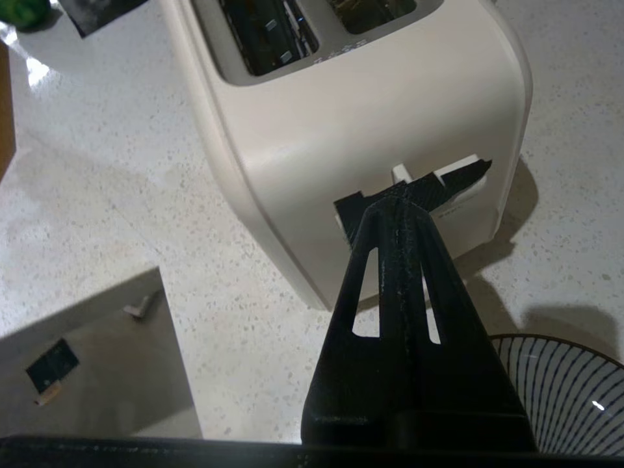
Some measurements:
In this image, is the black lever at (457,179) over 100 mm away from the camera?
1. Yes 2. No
1. Yes
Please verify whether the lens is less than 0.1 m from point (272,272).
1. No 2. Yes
1. No
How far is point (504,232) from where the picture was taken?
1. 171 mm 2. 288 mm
2. 288 mm
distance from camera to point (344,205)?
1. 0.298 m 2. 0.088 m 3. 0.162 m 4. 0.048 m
3. 0.162 m
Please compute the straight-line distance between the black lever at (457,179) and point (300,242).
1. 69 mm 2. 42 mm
1. 69 mm
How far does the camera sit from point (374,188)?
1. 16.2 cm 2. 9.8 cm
1. 16.2 cm
